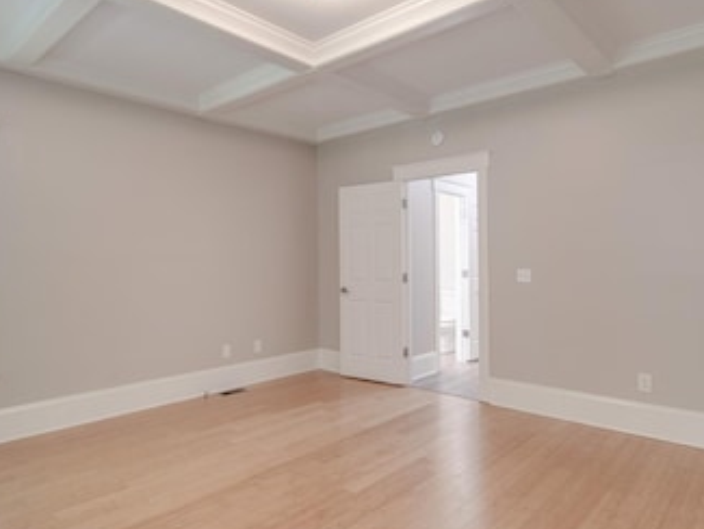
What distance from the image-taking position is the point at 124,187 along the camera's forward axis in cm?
432

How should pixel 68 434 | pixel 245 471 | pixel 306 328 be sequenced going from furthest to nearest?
pixel 306 328 → pixel 68 434 → pixel 245 471

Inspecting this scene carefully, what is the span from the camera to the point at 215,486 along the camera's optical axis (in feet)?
9.52

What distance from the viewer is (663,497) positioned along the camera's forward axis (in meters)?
2.88

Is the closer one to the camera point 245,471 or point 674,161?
point 245,471

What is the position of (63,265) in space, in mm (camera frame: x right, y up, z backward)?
(-2347, -8, -3929)

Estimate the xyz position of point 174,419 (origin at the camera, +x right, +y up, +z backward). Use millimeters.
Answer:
(-1507, -1294, -4132)

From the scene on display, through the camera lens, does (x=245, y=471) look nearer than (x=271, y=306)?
Yes

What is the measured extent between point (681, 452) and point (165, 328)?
4.16m

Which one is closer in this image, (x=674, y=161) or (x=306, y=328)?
(x=674, y=161)

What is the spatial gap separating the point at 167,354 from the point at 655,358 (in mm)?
4027

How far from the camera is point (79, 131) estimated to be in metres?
4.02

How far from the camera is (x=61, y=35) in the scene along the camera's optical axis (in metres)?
3.08

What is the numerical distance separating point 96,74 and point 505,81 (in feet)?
11.0

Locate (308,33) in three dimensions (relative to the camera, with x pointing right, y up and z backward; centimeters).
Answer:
(-32, 159, -344)

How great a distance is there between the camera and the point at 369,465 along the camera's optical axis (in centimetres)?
324

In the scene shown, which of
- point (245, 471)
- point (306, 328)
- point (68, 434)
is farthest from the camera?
point (306, 328)

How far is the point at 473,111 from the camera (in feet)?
15.7

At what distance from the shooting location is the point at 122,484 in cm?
291

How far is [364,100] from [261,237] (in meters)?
1.86

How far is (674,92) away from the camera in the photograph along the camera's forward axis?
12.4 feet

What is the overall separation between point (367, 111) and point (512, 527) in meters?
3.91

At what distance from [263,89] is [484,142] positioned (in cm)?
207
